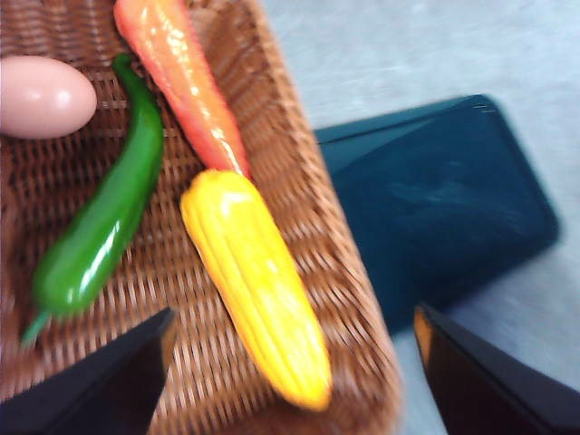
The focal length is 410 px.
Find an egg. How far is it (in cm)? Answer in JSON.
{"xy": [47, 97], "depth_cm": 21.8}
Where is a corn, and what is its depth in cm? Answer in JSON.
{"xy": [230, 226], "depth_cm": 21.8}
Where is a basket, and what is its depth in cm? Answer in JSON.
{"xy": [216, 393], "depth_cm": 23.4}
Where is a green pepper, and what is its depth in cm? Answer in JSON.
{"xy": [71, 274], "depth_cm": 19.9}
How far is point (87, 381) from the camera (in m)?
0.082
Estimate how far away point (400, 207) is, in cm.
33.8
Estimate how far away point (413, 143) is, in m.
0.367
